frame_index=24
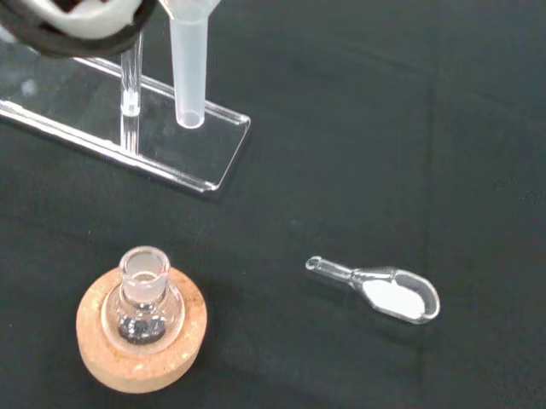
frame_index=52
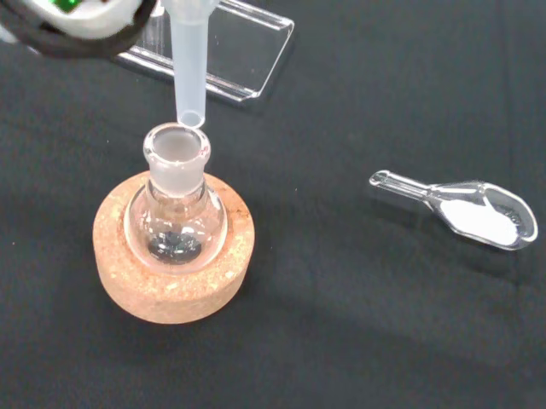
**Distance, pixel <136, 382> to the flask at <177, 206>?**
Roughly 8.6 centimeters

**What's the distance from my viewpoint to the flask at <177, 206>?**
Roughly 23.1 centimeters

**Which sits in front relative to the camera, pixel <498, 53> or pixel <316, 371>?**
Pixel <316, 371>

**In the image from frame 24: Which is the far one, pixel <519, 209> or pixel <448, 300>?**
Pixel <519, 209>

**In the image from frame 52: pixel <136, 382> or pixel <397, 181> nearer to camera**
Pixel <136, 382>

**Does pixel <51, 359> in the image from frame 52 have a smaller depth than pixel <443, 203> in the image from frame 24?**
Yes

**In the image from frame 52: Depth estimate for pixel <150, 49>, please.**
Roughly 37.4 centimeters

